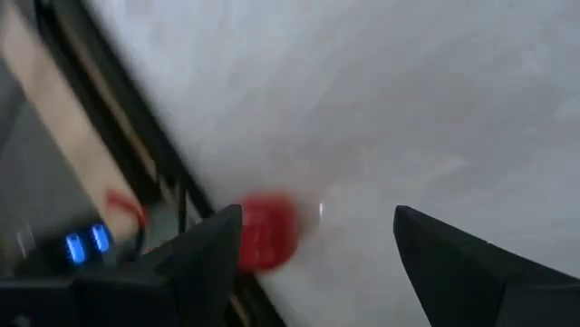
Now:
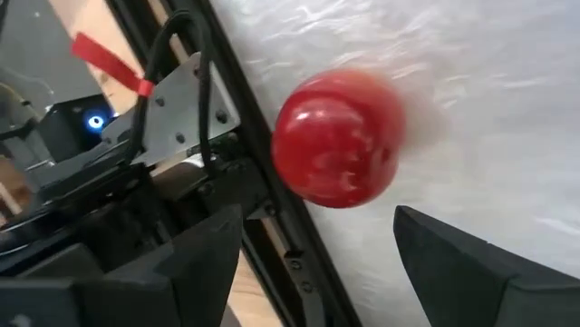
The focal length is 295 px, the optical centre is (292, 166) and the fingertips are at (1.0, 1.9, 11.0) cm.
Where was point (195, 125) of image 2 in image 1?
[176, 230]
